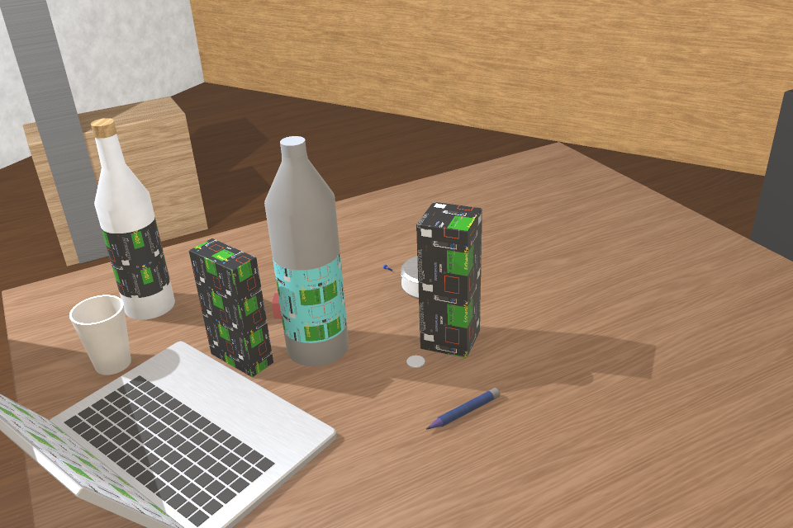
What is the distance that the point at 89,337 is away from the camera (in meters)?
0.990

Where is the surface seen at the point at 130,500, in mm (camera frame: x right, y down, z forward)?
(-258, 230, 731)

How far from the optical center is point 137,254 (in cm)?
108.5

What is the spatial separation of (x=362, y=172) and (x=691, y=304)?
249.1cm

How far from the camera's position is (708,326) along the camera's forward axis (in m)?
1.068

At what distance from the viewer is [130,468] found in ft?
2.842

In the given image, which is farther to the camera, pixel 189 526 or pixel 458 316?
pixel 458 316

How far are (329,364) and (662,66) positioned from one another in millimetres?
2749

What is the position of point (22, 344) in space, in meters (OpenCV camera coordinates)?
(-0.546, 0.118, 1.101)

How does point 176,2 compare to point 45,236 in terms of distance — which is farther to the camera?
point 176,2

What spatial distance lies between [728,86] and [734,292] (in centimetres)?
235.6

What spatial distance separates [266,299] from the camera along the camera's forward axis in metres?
1.174

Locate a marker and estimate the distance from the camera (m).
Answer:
(465,408), 0.929 m

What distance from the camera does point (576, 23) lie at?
11.062 ft

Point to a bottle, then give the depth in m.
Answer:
(306, 259), 0.941 m

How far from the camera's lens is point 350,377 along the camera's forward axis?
100.6 cm

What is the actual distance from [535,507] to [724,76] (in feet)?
9.356

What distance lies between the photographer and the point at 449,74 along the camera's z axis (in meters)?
3.823

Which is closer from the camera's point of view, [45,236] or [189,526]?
[189,526]
